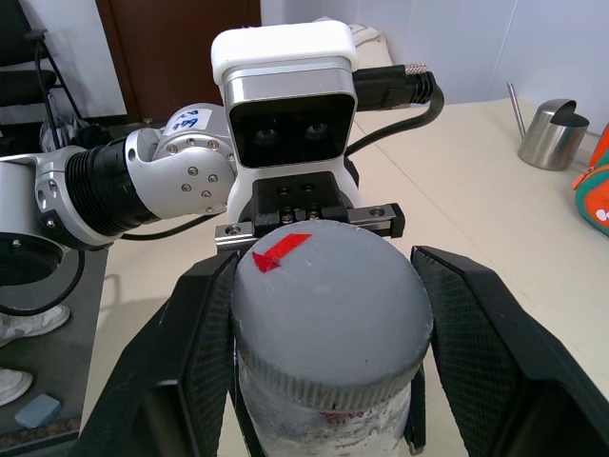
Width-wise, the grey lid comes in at 0.045 metres.
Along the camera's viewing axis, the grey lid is 0.080 metres out.
